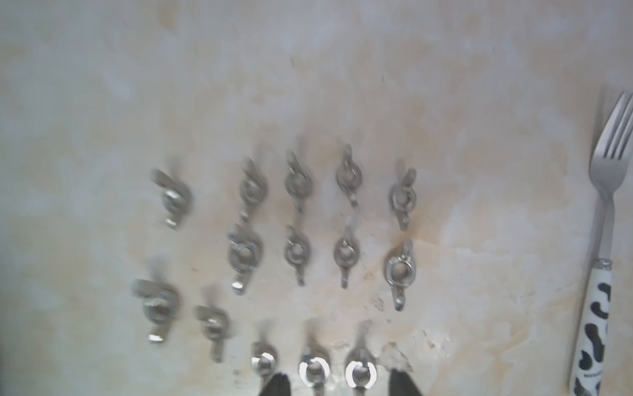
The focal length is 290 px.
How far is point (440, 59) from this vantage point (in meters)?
0.173

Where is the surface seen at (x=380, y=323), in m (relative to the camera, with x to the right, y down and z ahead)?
(0.041, 0.074, 0.175)

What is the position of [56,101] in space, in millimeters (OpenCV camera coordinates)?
(-161, -56, 195)

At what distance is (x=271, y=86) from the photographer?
7.17 inches

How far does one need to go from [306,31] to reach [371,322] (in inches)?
6.83

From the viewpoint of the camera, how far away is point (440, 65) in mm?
173

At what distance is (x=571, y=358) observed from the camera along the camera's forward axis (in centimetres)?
16.4

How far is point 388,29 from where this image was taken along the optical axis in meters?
0.176

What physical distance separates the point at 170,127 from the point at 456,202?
0.601 ft

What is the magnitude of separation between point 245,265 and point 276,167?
0.199 ft

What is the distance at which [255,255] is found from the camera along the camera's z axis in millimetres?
182

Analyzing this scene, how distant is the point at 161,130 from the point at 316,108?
9.8 centimetres

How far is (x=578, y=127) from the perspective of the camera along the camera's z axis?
16.4 cm

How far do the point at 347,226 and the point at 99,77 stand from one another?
0.176m

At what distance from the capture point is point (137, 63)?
0.190m

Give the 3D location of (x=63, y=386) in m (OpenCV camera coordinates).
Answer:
(-0.161, 0.113, 0.193)

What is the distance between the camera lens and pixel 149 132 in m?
0.189

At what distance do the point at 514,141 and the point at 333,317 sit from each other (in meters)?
0.152
